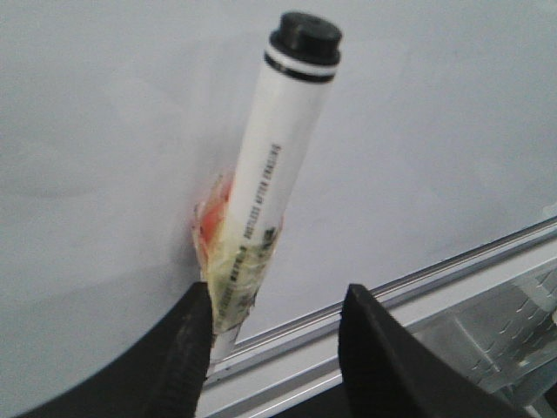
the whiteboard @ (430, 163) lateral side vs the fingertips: right
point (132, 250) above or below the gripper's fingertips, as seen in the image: above
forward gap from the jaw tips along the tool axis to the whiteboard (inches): 2.7
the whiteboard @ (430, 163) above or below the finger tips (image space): above
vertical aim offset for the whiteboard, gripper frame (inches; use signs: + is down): -0.8
